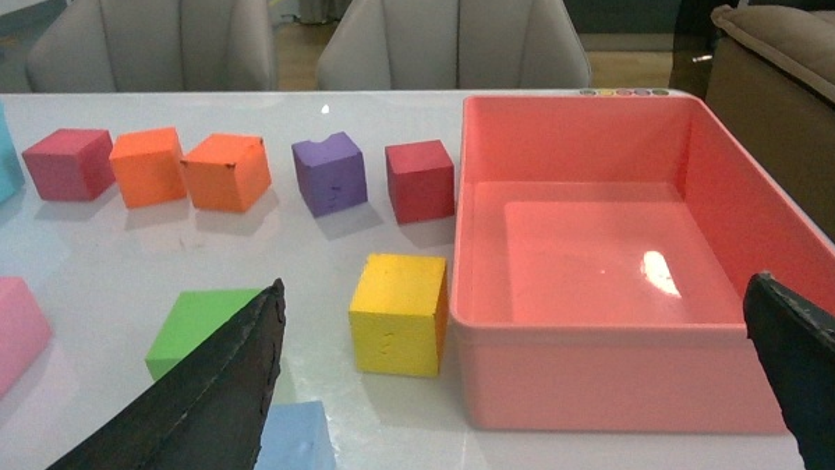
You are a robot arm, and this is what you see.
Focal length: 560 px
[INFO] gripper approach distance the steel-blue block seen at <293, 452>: 9.8 centimeters.
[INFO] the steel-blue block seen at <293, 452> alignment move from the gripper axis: 8.8 centimeters to the left / 20.1 centimeters down.
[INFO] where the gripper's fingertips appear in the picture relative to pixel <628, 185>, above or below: Below.
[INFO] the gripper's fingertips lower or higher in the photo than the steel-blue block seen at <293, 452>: Higher.
